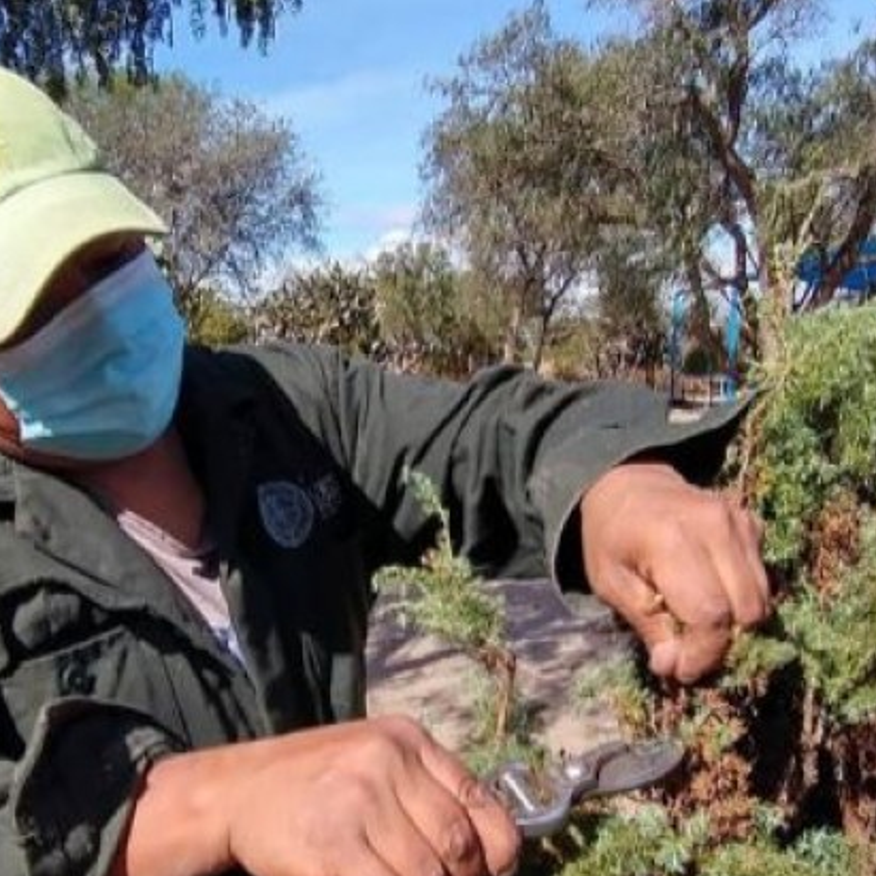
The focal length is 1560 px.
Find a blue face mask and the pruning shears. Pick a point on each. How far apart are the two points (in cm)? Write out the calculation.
Blue face mask: pixel (94, 369), depth ≈ 98.6 cm
Pruning shears: pixel (527, 810), depth ≈ 78.5 cm
Offset across the image ≈ 35.2 cm
Depth offset = 98.6 − 78.5 = 20.1 cm
Total distance = √(offset across the image² + depth offset²) = √(35.2² + 20.1²) = 40.5 cm
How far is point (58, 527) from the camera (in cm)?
98.0
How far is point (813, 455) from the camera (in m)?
0.822
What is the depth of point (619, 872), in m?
0.795
